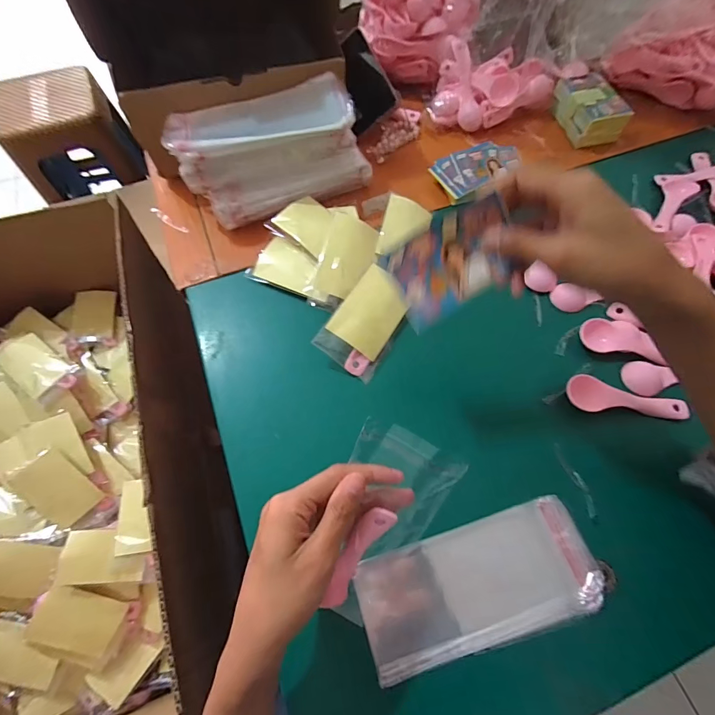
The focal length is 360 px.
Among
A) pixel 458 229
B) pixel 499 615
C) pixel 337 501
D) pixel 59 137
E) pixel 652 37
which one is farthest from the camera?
pixel 59 137

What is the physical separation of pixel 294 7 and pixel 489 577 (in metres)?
0.77

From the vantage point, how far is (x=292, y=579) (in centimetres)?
19.9

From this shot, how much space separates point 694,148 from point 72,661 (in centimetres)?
106.2

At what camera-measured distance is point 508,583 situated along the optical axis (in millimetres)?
299

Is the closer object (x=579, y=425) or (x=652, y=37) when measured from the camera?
(x=579, y=425)

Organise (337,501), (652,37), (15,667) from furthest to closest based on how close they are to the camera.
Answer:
(652,37)
(15,667)
(337,501)

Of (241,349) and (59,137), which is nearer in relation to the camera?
(241,349)

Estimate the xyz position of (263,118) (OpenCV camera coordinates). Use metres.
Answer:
(-0.104, -0.263, 0.402)

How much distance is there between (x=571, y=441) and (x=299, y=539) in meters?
0.27

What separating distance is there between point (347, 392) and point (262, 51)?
1.888 ft

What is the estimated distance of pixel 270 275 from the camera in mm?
412

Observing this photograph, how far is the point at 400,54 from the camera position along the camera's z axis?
522 mm

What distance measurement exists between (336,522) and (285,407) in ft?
0.53

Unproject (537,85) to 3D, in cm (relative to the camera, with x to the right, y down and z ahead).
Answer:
(24.9, -37.5, 50.3)

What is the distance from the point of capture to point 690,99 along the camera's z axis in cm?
52.3

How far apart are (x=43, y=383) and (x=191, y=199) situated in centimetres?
33.0

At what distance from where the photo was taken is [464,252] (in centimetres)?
26.8

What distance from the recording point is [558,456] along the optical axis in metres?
0.34

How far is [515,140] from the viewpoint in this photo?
1.751 feet

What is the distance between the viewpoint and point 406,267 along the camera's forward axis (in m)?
0.27

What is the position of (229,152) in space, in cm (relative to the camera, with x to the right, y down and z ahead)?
(-13.8, -22.0, 39.1)

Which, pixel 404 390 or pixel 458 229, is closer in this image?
pixel 458 229
